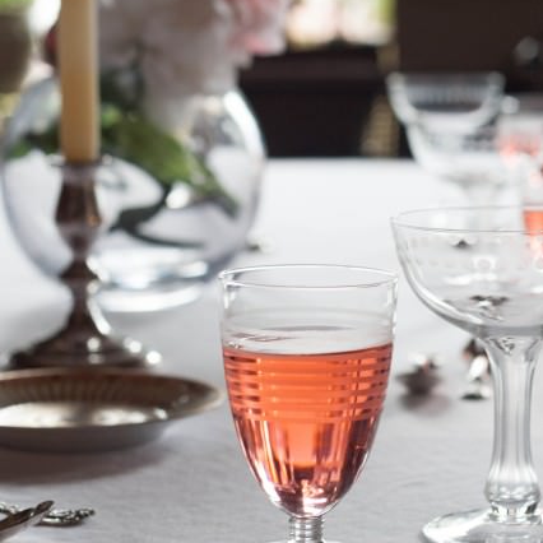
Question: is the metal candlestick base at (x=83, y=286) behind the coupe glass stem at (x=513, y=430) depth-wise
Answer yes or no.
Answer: Yes.

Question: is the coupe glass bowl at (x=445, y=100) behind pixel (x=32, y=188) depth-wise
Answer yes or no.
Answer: Yes.

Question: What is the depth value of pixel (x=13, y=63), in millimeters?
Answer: About 1766 millimeters from the camera.

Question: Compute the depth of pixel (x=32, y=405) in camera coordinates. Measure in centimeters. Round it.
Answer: Around 105 centimeters.

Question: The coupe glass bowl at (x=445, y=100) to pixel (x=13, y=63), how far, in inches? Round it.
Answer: ~16 inches

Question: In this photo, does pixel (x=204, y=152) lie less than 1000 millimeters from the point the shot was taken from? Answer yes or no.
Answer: No.

